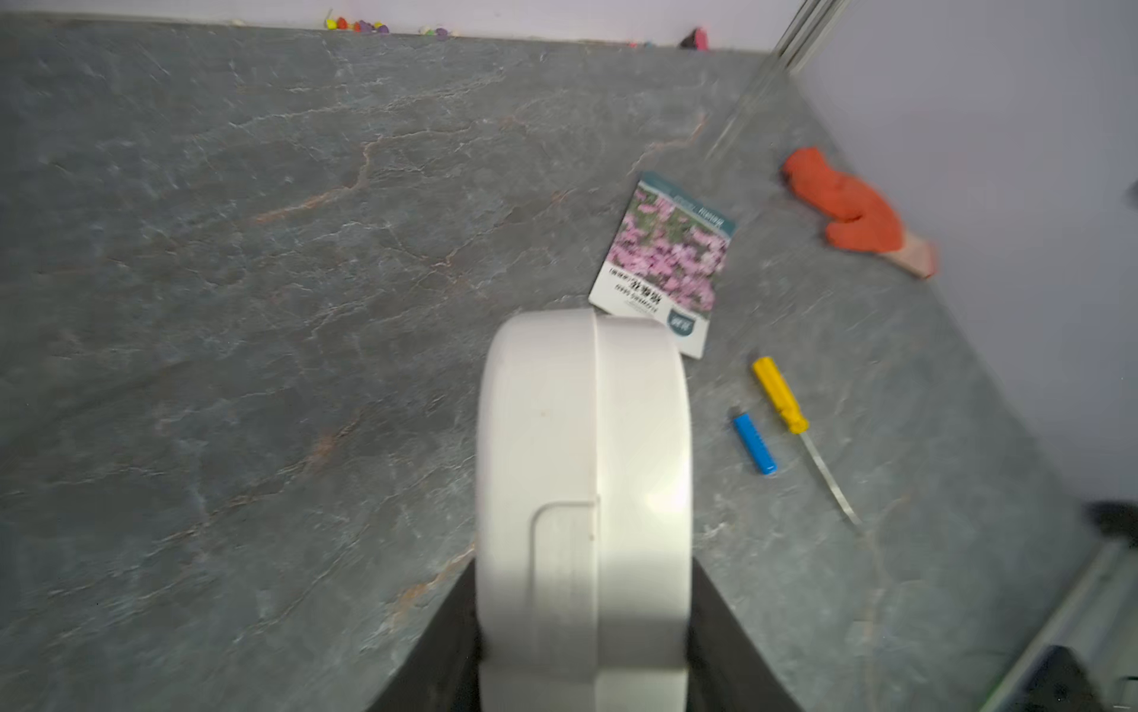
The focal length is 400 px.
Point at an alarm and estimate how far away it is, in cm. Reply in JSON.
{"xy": [585, 467], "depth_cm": 6.3}
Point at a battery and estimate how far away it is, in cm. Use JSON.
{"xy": [754, 444], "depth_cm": 33.1}
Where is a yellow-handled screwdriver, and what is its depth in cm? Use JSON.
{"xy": [781, 393], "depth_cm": 35.3}
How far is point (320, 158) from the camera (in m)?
0.321
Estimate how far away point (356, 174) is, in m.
0.326
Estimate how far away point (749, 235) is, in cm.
44.3
